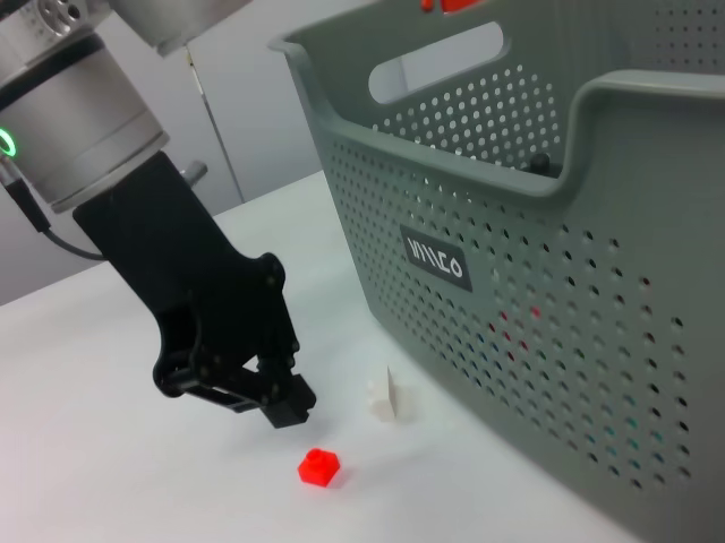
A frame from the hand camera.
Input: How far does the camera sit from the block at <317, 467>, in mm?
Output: 350mm
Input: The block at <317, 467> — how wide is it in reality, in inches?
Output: 0.7in
